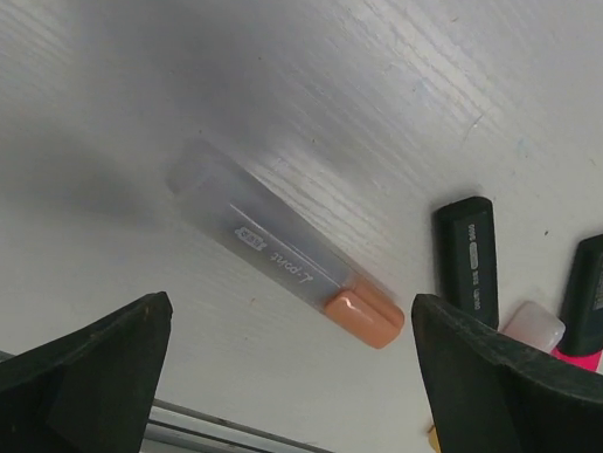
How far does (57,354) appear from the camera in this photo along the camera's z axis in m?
0.094

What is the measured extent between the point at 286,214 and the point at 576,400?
0.127 metres

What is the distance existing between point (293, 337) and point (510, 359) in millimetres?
136

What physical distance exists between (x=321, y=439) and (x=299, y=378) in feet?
0.199

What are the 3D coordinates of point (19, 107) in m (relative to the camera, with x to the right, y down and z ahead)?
(-0.084, -0.035, 0.138)

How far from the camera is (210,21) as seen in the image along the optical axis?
0.136 metres

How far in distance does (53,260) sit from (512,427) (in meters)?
0.157

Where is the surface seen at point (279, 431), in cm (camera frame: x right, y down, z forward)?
(-1.2, 11.5, 25.1)

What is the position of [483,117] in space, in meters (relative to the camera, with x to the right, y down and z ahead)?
(0.068, -0.040, 0.171)

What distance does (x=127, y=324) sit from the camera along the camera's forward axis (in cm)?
11.7

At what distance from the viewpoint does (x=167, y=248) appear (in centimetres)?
17.4

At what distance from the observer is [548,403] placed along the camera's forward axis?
0.065 meters

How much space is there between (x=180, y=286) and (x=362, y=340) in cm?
8.4

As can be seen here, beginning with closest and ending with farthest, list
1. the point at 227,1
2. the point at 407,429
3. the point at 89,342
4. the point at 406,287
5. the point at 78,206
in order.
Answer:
the point at 89,342
the point at 227,1
the point at 78,206
the point at 406,287
the point at 407,429

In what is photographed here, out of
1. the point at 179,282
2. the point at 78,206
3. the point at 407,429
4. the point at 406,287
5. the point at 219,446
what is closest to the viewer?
the point at 78,206

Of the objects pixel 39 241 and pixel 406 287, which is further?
pixel 406 287

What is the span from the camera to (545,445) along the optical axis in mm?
66

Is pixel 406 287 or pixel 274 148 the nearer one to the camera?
pixel 274 148

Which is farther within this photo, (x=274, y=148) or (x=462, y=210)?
(x=462, y=210)

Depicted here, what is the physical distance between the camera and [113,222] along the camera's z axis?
0.537ft

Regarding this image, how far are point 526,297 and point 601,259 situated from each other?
3.9 cm

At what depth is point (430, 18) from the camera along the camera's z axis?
14.8cm

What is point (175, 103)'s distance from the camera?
0.481ft
